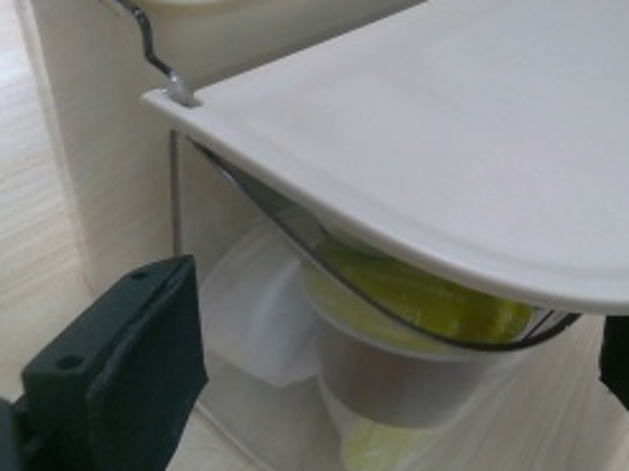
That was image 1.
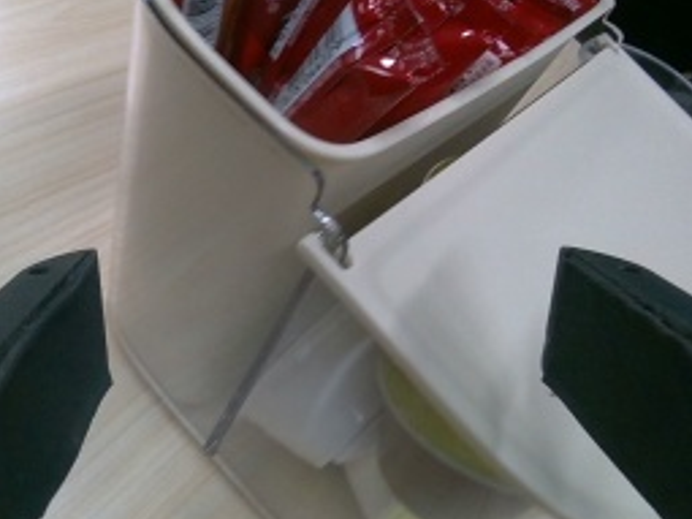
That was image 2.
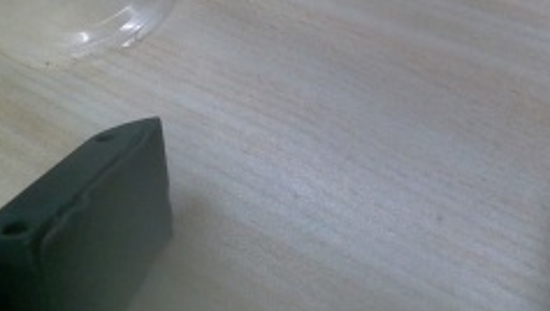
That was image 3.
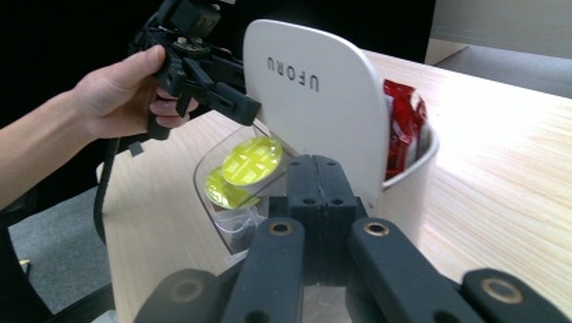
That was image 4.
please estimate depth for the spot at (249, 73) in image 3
11.8 centimeters
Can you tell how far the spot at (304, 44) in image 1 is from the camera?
11.2 centimeters
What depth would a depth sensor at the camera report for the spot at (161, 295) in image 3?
10.1 centimeters
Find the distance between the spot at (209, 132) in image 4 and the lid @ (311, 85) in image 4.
38.1 centimeters
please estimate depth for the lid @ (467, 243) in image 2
13.1 centimeters
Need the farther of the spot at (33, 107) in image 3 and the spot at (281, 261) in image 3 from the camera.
The spot at (33, 107) in image 3
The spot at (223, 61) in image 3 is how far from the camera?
12.0 centimeters
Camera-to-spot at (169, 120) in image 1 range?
9.4 centimeters
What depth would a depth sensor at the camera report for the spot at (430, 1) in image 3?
11.9 centimeters
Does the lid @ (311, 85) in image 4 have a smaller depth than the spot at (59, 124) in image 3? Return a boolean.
False
